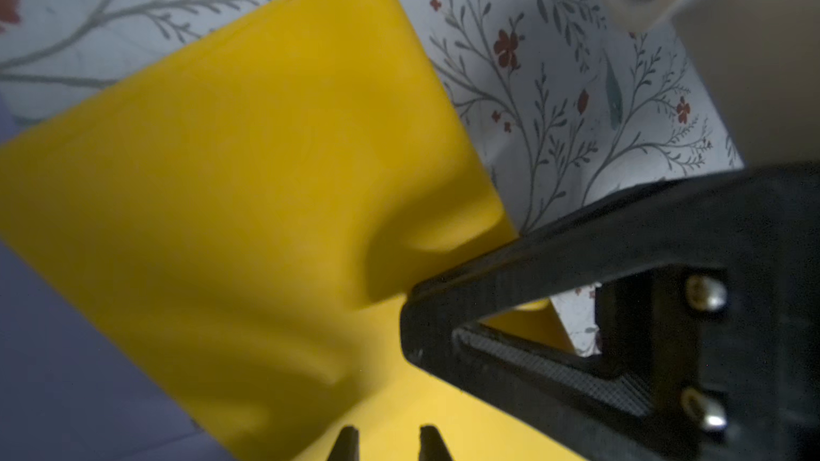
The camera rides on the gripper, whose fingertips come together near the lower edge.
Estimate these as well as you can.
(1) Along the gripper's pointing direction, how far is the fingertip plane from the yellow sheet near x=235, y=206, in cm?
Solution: Approx. 1.9 cm.
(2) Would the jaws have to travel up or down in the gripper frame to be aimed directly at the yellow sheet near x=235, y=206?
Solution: The gripper should go up.
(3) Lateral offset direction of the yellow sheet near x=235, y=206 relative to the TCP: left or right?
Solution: The answer is left.
